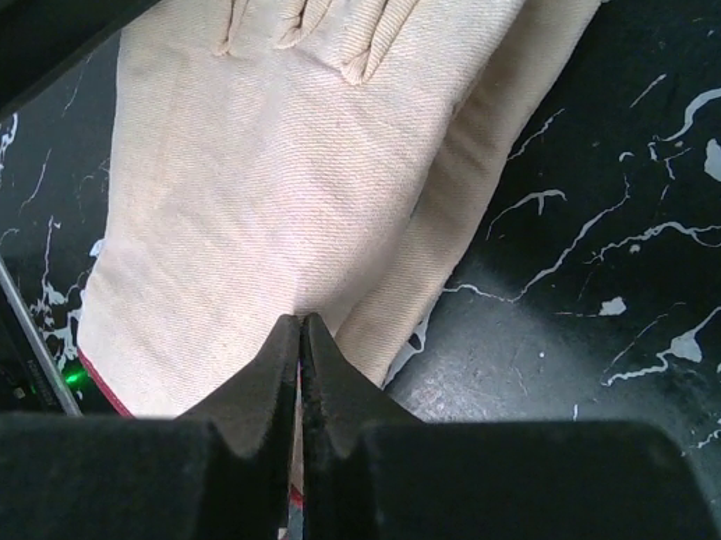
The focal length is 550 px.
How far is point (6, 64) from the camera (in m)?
0.161
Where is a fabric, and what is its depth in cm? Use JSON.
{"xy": [331, 88], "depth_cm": 15.3}
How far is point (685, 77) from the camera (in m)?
0.148
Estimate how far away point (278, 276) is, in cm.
15.8
